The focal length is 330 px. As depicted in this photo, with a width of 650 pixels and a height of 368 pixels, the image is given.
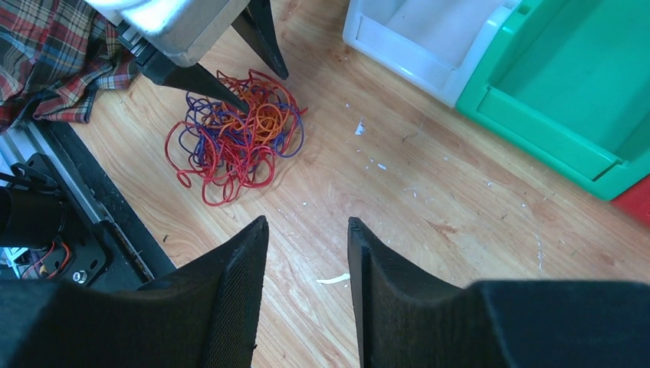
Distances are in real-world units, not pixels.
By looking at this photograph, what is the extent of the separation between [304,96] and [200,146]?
114 mm

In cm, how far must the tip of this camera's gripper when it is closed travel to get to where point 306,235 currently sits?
15.6

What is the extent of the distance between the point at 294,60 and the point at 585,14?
25.8 centimetres

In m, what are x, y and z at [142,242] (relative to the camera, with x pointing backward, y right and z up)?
(-0.359, -0.197, -0.066)

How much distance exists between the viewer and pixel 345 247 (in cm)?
29.0

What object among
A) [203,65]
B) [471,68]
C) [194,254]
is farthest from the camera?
[203,65]

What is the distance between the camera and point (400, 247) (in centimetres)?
27.7

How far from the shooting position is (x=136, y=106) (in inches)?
15.77

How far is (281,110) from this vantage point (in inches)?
12.09

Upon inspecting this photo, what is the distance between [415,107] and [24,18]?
42.5cm

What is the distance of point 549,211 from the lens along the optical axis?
0.25m

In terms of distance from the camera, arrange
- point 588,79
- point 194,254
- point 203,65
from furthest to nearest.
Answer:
point 203,65 > point 194,254 > point 588,79

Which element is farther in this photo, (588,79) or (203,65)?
(203,65)

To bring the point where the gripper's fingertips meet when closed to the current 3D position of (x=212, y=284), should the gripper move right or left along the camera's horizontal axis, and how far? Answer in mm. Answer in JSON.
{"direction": "left", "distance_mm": 19}

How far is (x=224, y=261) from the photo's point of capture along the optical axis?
9.1 cm

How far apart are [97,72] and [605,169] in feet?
1.71

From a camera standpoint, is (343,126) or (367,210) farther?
(343,126)

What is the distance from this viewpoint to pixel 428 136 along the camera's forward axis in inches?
11.39

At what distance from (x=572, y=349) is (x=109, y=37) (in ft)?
1.56

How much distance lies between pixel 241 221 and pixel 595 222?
11.57 inches

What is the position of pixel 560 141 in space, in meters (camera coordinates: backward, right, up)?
(-0.221, 0.162, 0.027)

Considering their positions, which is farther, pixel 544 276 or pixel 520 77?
pixel 520 77

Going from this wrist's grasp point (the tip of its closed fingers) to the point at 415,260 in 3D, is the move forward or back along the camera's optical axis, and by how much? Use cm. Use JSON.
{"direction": "forward", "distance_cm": 12.2}

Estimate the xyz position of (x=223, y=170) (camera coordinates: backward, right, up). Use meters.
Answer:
(-0.344, -0.103, 0.012)

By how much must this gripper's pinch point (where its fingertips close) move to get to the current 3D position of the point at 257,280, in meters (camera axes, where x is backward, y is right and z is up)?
(0.032, -0.017, -0.015)

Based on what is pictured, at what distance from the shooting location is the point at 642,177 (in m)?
0.20

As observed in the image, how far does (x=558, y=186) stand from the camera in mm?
252
